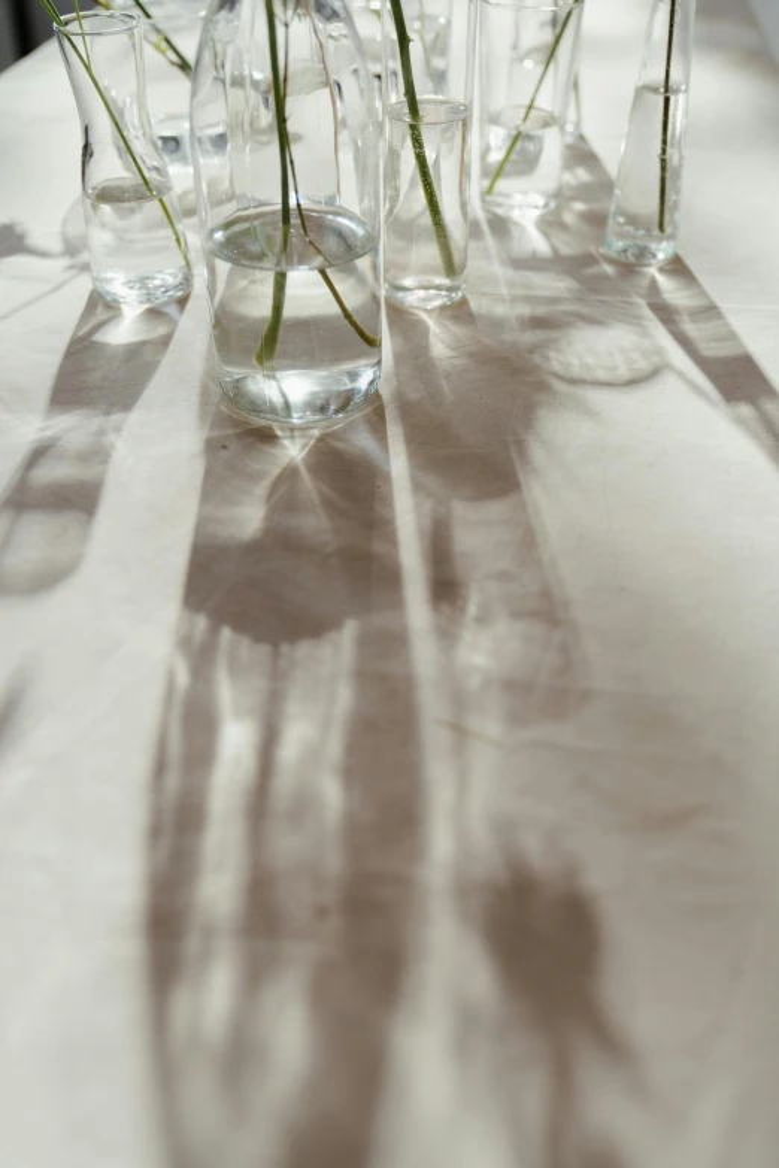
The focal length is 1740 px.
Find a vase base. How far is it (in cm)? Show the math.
Pixel: (299, 396)
Edge pixels: (226, 400), (376, 388)
Apparent span = √((376 - 226)² + (400 - 388)²) = 150 px
Physical span ≈ 7.4 cm
Distance from the camera = focal length × physical span / apparent span = 1740 × 7.4 / 150 = 85.8 cm
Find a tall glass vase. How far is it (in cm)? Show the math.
Pixel: (121, 164)
Edge pixels: (94, 12), (148, 302)
Apparent span = √((148 - 94)² + (302 - 12)²) = 295 px
Physical span ≈ 15.6 cm
Distance from the camera = focal length × physical span / apparent span = 1740 × 15.6 / 295 = 92.0 cm
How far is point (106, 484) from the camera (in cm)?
81.6
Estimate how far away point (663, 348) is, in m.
0.91
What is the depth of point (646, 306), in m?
0.95
